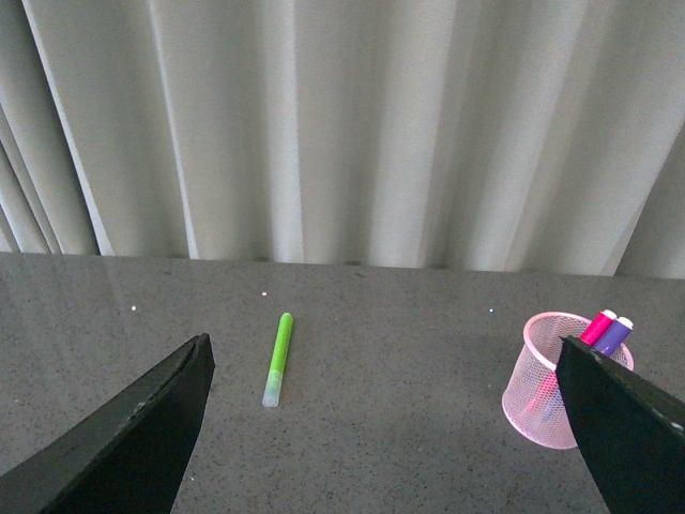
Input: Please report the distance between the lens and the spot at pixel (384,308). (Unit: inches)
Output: approximately 22.5 in
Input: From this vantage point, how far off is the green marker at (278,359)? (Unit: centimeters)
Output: approximately 46.7 cm
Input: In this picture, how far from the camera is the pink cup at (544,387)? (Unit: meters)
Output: approximately 0.374 m
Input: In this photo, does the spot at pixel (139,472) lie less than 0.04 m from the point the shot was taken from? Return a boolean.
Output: false
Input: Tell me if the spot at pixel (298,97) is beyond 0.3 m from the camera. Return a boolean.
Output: true
